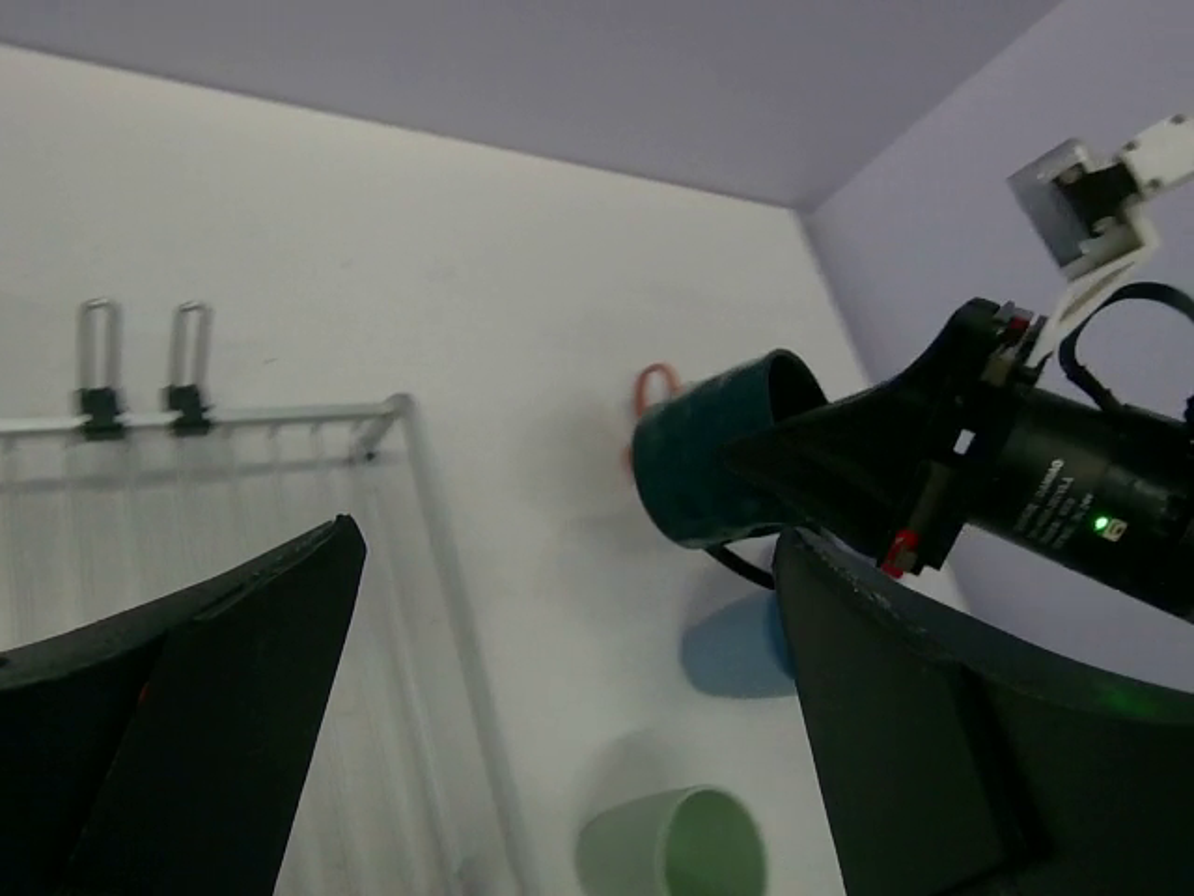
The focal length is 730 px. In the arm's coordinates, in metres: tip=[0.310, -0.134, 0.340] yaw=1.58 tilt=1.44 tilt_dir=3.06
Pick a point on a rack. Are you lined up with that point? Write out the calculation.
Rack: pixel (125, 508)
Going straight down, the gripper lands at: (249, 746)
Gap right in the picture ≈ -0.093 m
Gap up in the picture ≈ 0.113 m
Picture right, in the arm's axes = (cos(yaw), sin(yaw)) = (cos(1.58), sin(1.58)) = (-0.009, 1.000)
Picture up, in the arm's axes = (-sin(yaw), cos(yaw)) = (-1.000, -0.009)
Move = gap right × picture right + gap up × picture up = -0.093 × (-0.009, 1.000) + 0.113 × (-1.000, -0.009) = (-0.112, -0.094) m
Target = tip + move = (0.310, -0.134) + (-0.112, -0.094) = (0.198, -0.228) m
Distance to move = √((-0.112)² + (-0.094)²) = 0.146 m
Lined up (within 0.02 m)? 0.146 ≥ 0.02, so no
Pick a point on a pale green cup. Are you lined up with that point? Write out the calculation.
Pale green cup: pixel (691, 840)
Going straight down, the gripper lands at: (249, 746)
Gap right in the picture ≈ 0.249 m
Gap up in the picture ≈ -0.037 m
Picture right, in the arm's axes = (cos(yaw), sin(yaw)) = (cos(1.58), sin(1.58)) = (-0.009, 1.000)
Picture up, in the arm's axes = (-sin(yaw), cos(yaw)) = (-1.000, -0.009)
Move = gap right × picture right + gap up × picture up = 0.249 × (-0.009, 1.000) + (-0.037) × (-1.000, -0.009) = (0.035, 0.249) m
Target = tip + move = (0.310, -0.134) + (0.035, 0.249) = (0.345, 0.115) m
Distance to move = √(0.035² + 0.249²) = 0.251 m
Lined up (within 0.02 m)? 0.251 ≥ 0.02, so no
